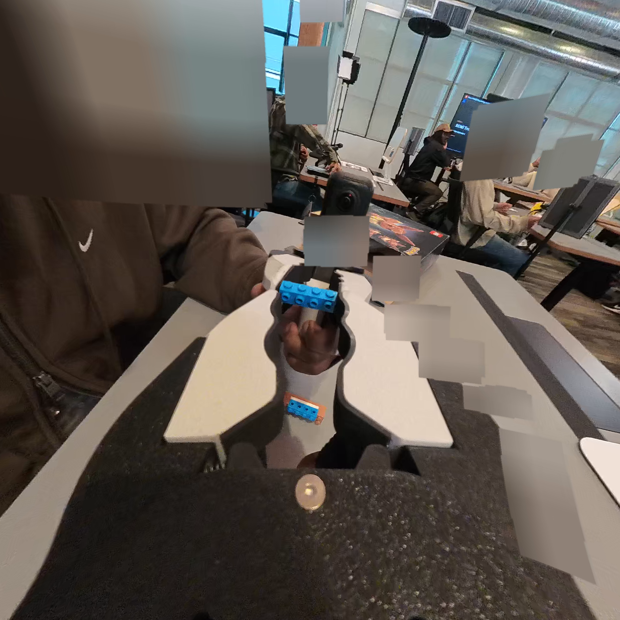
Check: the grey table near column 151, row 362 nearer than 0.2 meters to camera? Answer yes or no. No.
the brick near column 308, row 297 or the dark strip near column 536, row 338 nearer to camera The brick.
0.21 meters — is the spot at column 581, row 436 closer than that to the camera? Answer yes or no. No.
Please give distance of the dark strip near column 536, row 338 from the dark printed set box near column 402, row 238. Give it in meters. 0.333 meters.
